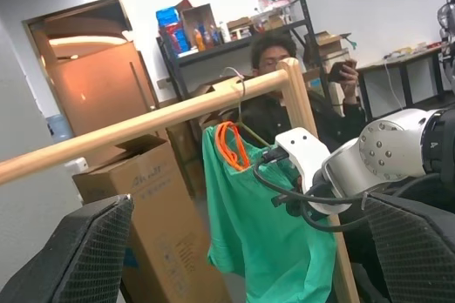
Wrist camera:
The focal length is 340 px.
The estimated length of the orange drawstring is 3.2 in.
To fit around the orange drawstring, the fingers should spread 1.4 in.
